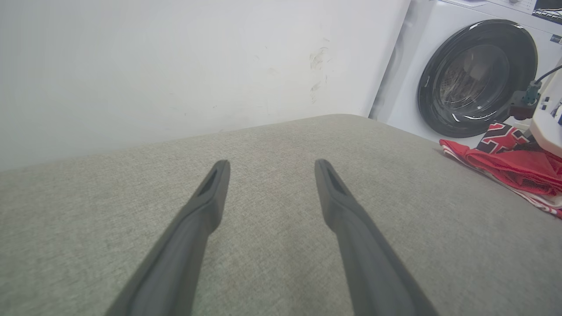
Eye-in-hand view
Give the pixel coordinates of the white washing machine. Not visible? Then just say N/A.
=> [474, 79]
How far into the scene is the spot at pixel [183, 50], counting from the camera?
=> Approx. 0.417 m
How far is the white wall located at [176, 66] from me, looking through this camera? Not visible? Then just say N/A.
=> Approx. 0.419 m
